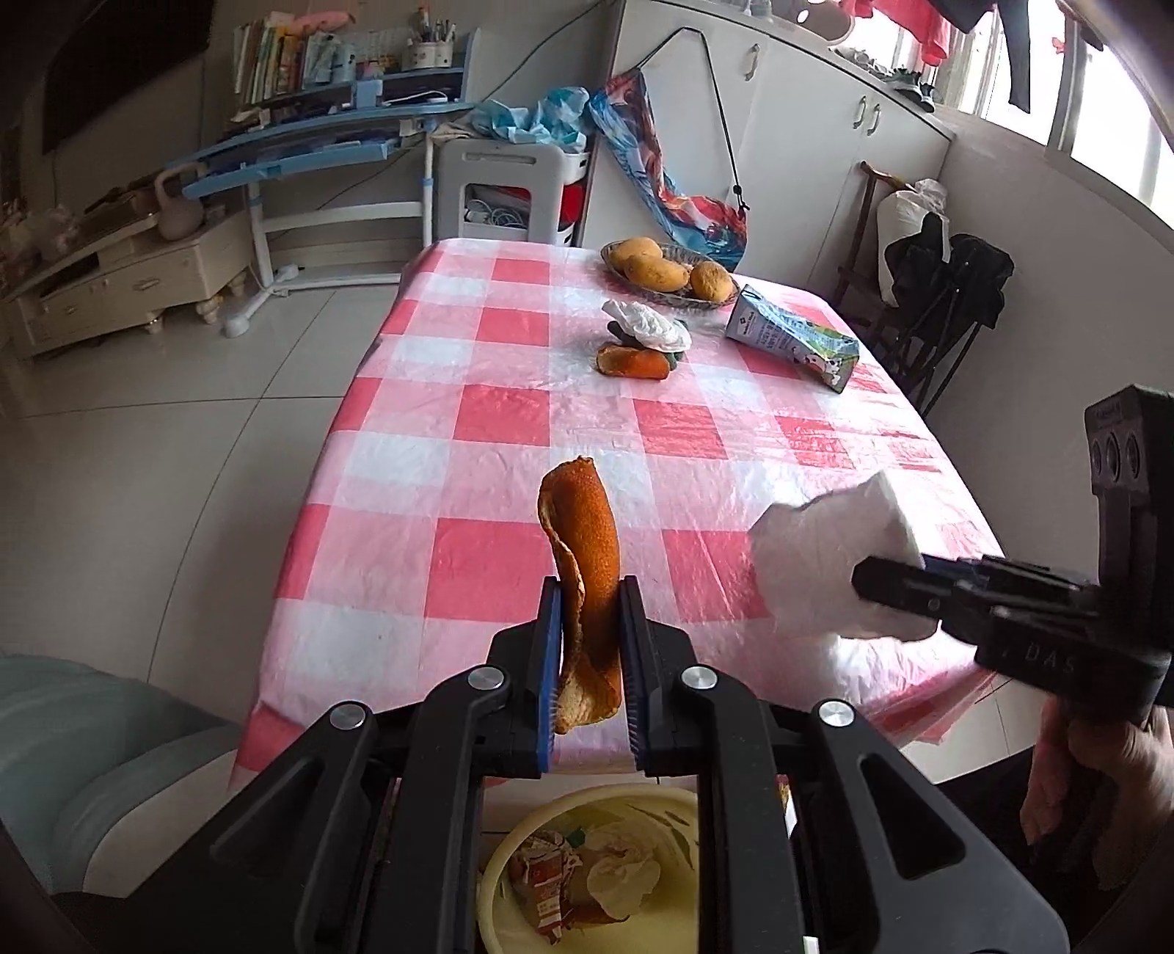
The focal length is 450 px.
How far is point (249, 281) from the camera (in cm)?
113.7
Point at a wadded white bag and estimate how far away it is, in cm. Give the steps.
Position in the image: (650, 327)
Endpoints: (602, 307), (690, 347)
Apparent span = √((690 − 602)² + (347 − 307)²) = 97 px
Real span ≈ 7.0 cm
Distance from the camera = focal length × real span / apparent span = 450 × 7.0 / 97 = 32.5 cm
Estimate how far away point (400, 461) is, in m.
0.230
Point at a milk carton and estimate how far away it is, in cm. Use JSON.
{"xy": [797, 342], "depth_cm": 34.3}
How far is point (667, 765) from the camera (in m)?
0.063
